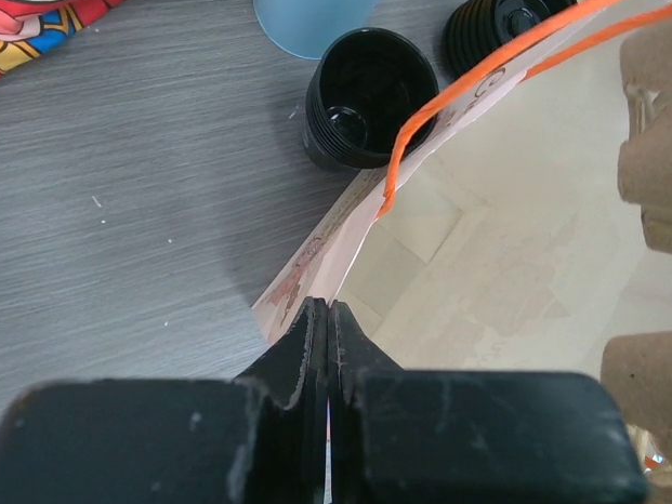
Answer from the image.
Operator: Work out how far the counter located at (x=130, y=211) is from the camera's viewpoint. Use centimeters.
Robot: 36.4 cm
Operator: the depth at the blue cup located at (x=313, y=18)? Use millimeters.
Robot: 337 mm
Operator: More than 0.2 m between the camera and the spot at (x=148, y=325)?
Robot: Yep
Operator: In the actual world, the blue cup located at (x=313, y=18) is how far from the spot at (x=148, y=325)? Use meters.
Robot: 0.290 m
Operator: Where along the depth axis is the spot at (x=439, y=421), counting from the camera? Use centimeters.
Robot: 3.2 cm
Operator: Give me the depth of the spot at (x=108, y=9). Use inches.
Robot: 13.9 in
